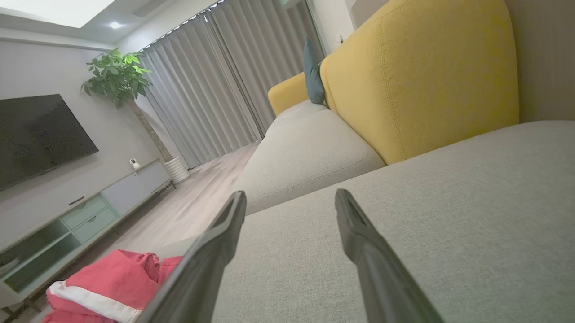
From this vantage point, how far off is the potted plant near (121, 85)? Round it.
I'd say 293cm.
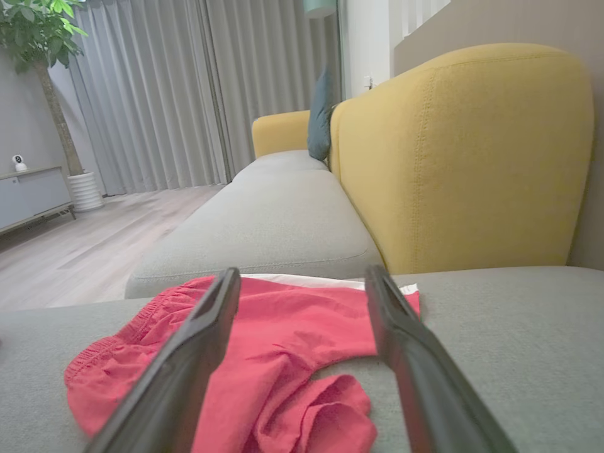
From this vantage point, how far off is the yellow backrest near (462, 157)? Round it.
I'd say 49cm.
